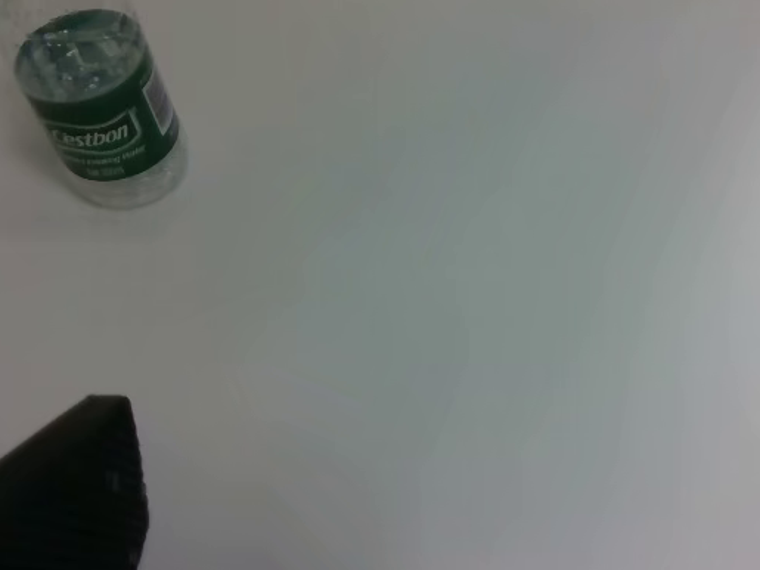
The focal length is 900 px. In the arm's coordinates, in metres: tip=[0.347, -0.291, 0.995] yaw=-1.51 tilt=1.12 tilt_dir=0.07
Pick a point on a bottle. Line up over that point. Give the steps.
Bottle: pixel (92, 98)
Going straight down, the gripper lands: below the image
Offset right in the image ≈ -0.143 m
Offset up in the image ≈ 0.227 m
Image right, in the arm's axes = (cos(yaw), sin(yaw)) = (cos(-1.51), sin(-1.51)) = (0.061, -0.998)
Image up, in the arm's axes = (-sin(yaw), cos(yaw)) = (0.998, 0.061)
Move = offset right × image right + offset up × image up = -0.143 × (0.061, -0.998) + 0.227 × (0.998, 0.061) = (0.218, 0.157) m
Target = tip + move = (0.347, -0.291) + (0.218, 0.157) = (0.565, -0.134) m
Length of the move = √(0.218² + 0.157²) = 0.269 m
Lined up to begin with (within 0.02 m)? 0.269 ≥ 0.02, so no
